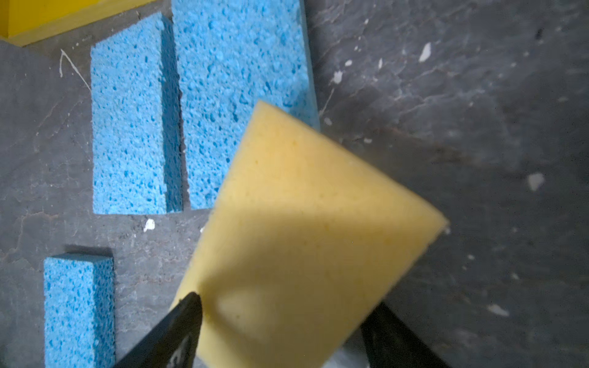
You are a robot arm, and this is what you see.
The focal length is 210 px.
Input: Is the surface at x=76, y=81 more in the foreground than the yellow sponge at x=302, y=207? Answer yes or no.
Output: no
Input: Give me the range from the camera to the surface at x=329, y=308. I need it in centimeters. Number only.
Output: 7.3
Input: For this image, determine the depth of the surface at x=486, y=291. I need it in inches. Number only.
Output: 3.2
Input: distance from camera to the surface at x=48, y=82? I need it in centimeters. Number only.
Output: 21.0
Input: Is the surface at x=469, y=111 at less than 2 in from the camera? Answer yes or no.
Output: no
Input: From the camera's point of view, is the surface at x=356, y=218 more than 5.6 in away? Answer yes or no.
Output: no
